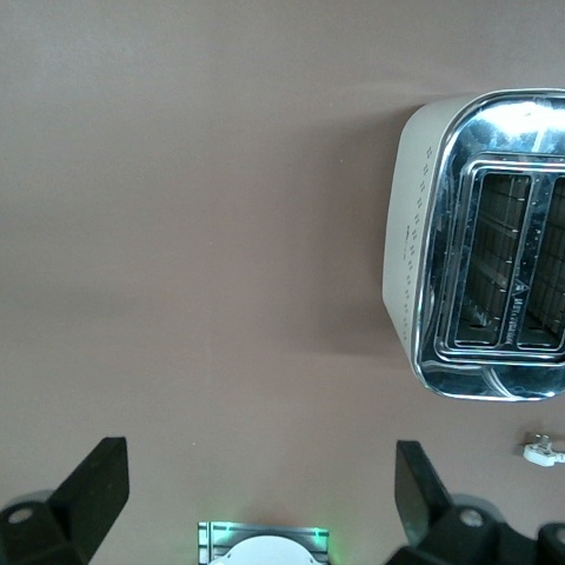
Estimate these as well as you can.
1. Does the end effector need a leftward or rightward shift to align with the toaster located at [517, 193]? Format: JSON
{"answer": "right"}
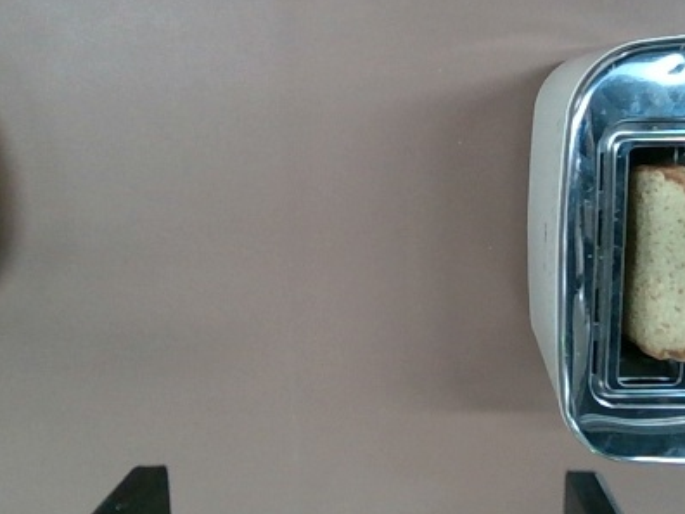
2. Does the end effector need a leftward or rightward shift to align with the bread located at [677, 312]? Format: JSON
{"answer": "right"}
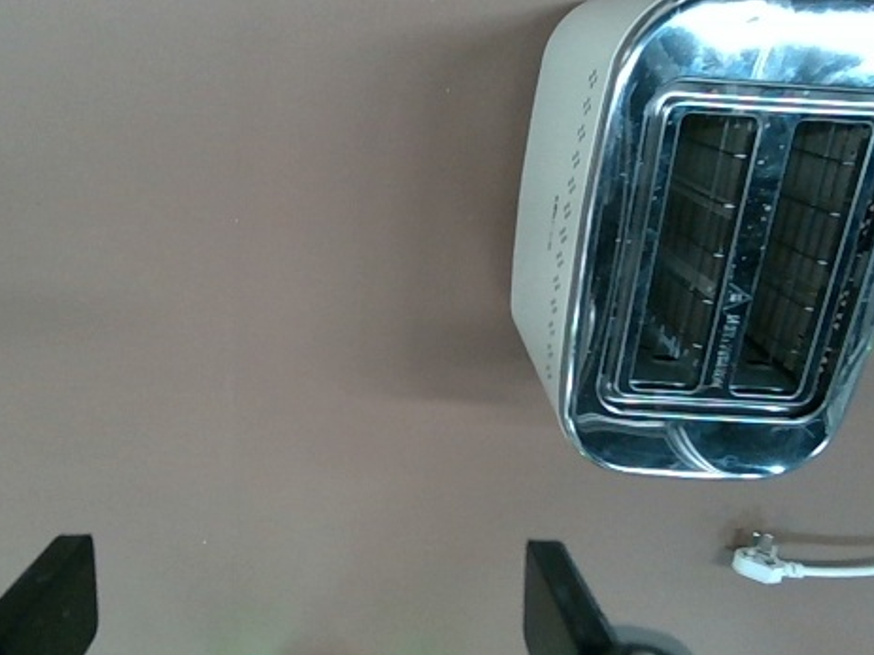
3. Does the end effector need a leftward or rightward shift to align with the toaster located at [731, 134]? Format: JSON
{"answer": "right"}
